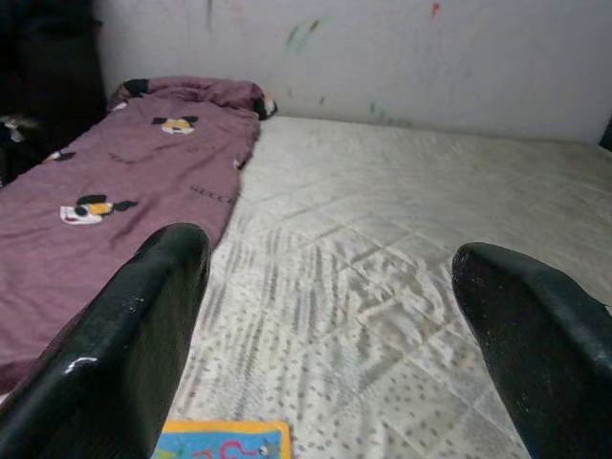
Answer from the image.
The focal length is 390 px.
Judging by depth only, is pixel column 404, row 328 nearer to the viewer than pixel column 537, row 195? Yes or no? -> Yes
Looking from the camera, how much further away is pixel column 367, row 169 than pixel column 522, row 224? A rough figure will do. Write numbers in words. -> Seventeen centimetres
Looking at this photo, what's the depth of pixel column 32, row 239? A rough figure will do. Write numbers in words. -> Sixty-four centimetres
